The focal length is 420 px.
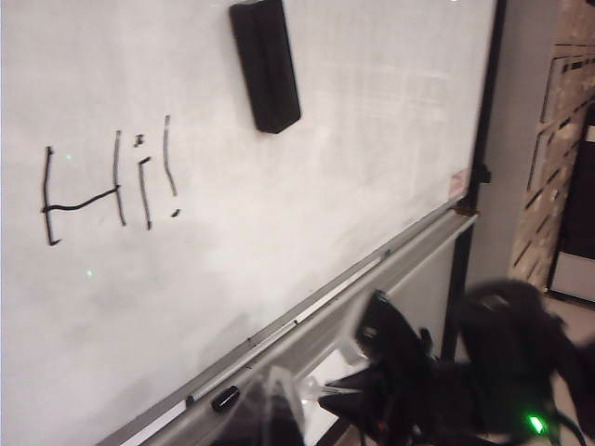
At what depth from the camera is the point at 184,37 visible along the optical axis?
0.36 m

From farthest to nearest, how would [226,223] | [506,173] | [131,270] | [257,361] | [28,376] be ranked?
1. [506,173]
2. [257,361]
3. [226,223]
4. [131,270]
5. [28,376]

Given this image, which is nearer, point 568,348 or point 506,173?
point 568,348

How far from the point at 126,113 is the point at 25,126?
74 mm

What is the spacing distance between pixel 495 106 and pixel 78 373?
3.358 ft

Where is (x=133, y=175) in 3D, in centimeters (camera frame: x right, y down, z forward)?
(-14.4, -4.1, 35.5)

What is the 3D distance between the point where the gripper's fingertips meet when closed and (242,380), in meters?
0.47

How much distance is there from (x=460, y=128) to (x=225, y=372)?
796mm

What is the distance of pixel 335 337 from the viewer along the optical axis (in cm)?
60.3

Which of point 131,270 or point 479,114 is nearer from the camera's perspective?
point 131,270

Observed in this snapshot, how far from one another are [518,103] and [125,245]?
0.96 metres

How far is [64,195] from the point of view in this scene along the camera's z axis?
0.31m

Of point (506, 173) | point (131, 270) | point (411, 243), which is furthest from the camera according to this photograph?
point (506, 173)

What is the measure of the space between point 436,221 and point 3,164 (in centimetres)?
89.1

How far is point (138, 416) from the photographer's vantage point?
43.2 centimetres

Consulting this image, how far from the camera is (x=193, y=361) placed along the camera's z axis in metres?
0.48

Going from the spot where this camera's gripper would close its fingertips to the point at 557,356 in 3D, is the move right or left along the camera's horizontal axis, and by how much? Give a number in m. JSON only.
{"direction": "right", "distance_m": 0.176}

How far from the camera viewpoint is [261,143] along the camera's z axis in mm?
471

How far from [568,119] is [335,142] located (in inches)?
40.36

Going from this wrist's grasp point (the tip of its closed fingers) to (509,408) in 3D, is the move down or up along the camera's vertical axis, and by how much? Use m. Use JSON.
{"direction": "down", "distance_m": 0.094}

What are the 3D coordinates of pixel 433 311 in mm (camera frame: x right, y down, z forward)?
(396, 271, 1306)

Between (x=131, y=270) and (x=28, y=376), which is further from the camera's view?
(x=131, y=270)

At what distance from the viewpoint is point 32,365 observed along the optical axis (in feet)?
1.08

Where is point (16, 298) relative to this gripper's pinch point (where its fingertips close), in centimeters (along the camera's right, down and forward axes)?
(-19.9, 1.6, 21.1)

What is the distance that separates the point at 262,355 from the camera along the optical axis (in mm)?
565

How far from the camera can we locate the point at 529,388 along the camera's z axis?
0.29 meters

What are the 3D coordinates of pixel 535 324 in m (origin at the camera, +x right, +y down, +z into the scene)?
(0.156, 0.068, 0.288)
